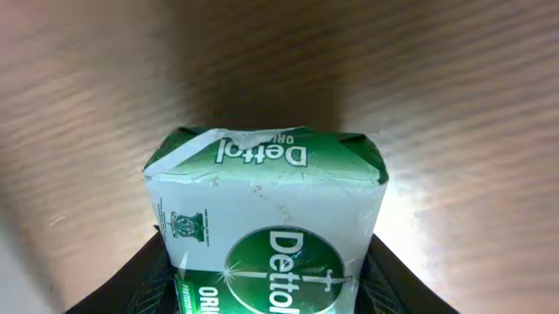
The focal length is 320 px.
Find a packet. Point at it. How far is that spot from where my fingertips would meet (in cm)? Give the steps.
Where the fingertips would meet: at (266, 252), depth ≈ 9.5 cm
Packet: at (270, 216), depth ≈ 6.8 cm
Ahead = object depth − fingertip depth = 6.8 − 9.5 = -2.7 cm
Right of the fingertips ≈ 0.1 cm
Down from the fingertips ≈ -1.8 cm
Straight-line distance = √(ahead² + right² + down²) = √((-2.7)² + 0.1² + (-1.8)²) = 3.2 cm
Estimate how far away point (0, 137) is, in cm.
11.6
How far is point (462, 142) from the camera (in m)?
0.104
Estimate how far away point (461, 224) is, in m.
0.116
